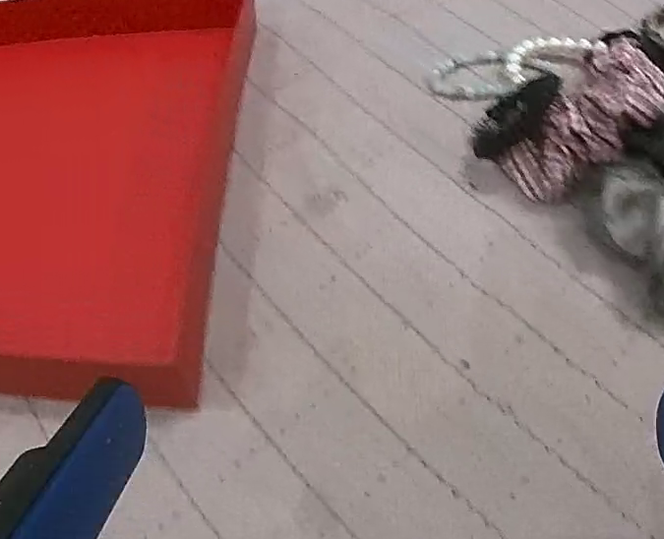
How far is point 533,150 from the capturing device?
245mm

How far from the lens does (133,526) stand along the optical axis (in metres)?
0.177

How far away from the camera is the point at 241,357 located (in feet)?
0.703

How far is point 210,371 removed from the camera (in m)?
0.212

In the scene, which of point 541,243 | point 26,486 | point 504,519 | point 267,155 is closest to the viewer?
point 26,486

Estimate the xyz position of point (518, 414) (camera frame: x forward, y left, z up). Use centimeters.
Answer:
(19.6, -6.3, -5.1)

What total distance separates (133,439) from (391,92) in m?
0.236

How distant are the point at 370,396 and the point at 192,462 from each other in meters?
0.064

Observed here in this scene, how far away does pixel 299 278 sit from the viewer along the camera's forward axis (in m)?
0.234

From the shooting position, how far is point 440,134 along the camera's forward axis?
0.280 metres

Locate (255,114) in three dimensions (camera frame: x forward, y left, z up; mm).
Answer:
(290, 39, 76)

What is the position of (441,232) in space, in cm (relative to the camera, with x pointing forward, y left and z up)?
(24.6, -4.5, 1.5)

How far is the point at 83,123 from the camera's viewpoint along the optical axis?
11.31 inches

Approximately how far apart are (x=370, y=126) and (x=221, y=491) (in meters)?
0.181

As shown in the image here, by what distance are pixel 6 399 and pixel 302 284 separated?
12.6cm

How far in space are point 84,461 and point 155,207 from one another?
0.179m

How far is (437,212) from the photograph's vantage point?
0.827 feet

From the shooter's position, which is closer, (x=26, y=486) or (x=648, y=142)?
(x=26, y=486)

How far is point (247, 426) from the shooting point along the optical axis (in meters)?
0.198

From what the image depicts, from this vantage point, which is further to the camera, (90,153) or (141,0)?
(141,0)

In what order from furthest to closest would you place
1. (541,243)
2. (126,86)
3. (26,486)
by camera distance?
(126,86), (541,243), (26,486)

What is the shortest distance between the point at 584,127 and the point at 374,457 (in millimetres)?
152

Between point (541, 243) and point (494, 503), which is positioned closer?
point (494, 503)
